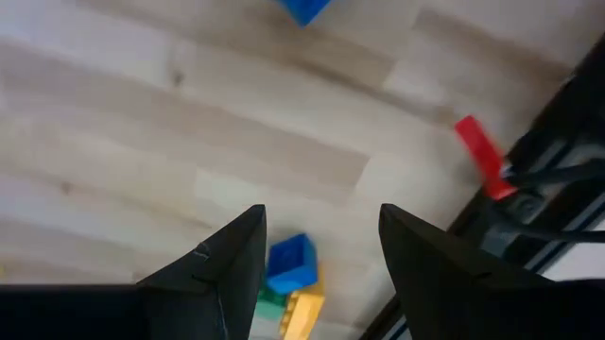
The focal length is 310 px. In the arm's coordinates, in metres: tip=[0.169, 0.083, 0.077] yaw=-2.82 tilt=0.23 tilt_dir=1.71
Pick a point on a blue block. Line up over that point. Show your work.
Blue block: at (293, 256)
Where the gripper would land: (326, 118)
Error right in the image ≈ -0.019 m
Error up in the image ≈ -0.099 m
Image right, in the arm's axes = (cos(yaw), sin(yaw)) = (cos(-2.82), sin(-2.82)) = (-0.949, -0.316)
Image up, in the arm's axes = (-sin(yaw), cos(yaw)) = (0.316, -0.949)
Move = error right × image right + error up × image up = -0.019 × (-0.949, -0.316) + (-0.099) × (0.316, -0.949) = (-0.013, 0.100) m
Goal = tip + move = (0.169, 0.083) + (-0.013, 0.100) = (0.156, 0.183) m
Length of the move = √((-0.013)² + 0.100²) = 0.101 m
Lined up already (within 0.02 m)? 0.101 ≥ 0.02, so no
